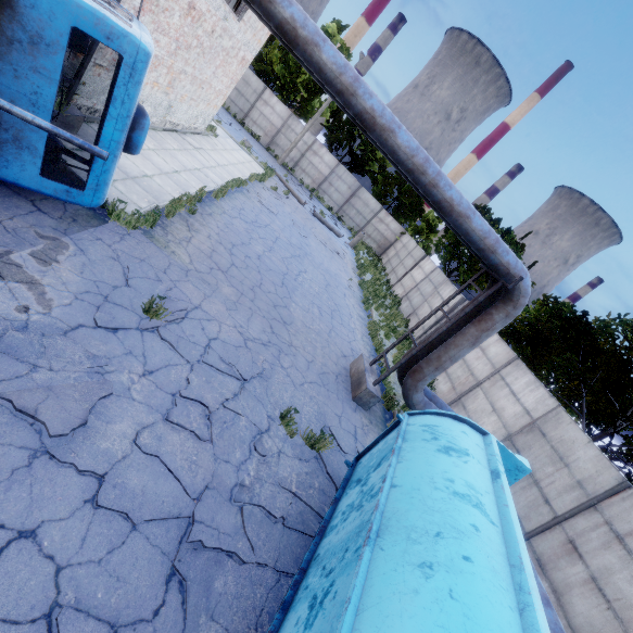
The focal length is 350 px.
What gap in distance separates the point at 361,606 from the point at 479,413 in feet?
40.0

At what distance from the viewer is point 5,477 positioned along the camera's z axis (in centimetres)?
330

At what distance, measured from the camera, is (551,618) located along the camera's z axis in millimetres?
6365

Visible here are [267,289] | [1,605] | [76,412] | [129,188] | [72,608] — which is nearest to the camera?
[1,605]

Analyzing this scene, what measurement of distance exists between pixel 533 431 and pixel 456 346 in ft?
15.8

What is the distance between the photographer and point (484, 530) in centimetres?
348

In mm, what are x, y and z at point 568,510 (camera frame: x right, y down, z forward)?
(6483, 4998, 8897)

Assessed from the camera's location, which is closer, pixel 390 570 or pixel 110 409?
pixel 390 570

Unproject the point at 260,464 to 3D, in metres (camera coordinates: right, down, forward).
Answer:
(-0.91, 2.38, 5.61)

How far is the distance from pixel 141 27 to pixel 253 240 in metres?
7.32

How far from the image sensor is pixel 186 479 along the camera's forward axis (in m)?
4.51

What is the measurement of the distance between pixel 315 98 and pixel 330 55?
2887cm

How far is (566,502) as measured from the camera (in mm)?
9054

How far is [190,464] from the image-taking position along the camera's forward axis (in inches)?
185

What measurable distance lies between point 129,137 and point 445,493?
7118 millimetres

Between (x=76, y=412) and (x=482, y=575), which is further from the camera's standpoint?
(x=76, y=412)

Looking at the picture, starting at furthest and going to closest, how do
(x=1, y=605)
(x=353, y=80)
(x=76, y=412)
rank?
(x=353, y=80), (x=76, y=412), (x=1, y=605)

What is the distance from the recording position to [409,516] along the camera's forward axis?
346 cm

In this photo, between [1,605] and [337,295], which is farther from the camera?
[337,295]

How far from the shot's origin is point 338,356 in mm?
10878

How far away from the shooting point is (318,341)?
10608 millimetres

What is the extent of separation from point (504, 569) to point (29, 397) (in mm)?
5118

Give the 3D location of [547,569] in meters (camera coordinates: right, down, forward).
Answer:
(5.67, 6.20, 8.48)
